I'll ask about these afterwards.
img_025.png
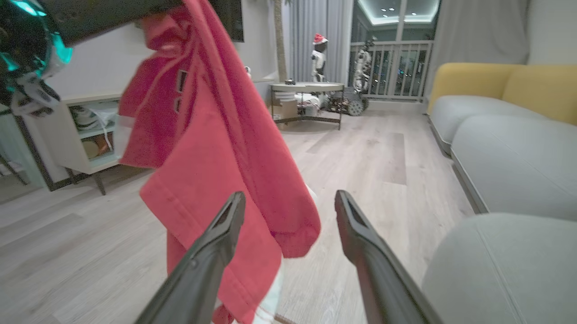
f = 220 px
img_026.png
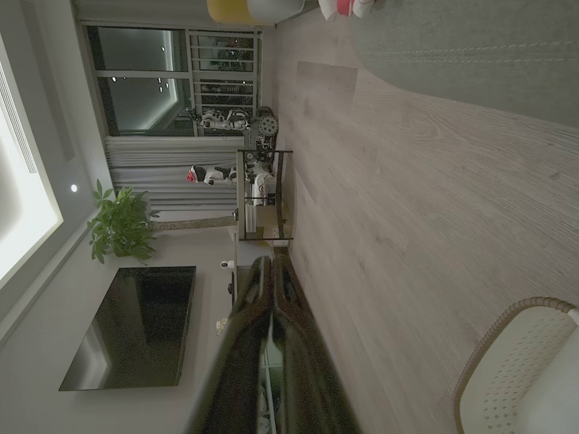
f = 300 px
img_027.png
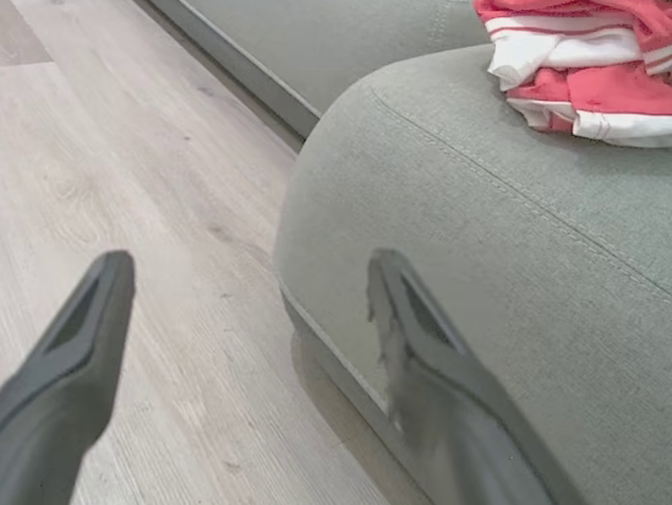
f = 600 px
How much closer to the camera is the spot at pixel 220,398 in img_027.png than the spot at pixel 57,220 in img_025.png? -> 0.41 metres
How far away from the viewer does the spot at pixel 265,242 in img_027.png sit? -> 0.85 metres
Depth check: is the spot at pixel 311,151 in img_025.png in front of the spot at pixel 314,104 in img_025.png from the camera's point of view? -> yes
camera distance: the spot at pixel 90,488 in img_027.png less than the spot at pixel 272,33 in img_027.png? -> yes
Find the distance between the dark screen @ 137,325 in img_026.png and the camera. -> 2.42 metres
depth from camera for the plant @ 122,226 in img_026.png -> 3.53 metres
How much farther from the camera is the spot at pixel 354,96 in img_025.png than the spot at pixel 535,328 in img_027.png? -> 2.88 metres
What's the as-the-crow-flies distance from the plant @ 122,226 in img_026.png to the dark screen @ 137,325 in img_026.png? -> 1.56 metres
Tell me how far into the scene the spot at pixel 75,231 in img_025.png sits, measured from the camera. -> 0.97 metres
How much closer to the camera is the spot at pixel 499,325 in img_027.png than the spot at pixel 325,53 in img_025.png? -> 2.93 metres
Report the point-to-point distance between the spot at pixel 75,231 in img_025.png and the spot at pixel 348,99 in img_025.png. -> 3.22 metres
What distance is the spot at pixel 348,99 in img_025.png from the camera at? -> 3.32 metres
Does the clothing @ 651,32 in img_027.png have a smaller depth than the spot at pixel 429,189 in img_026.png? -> yes
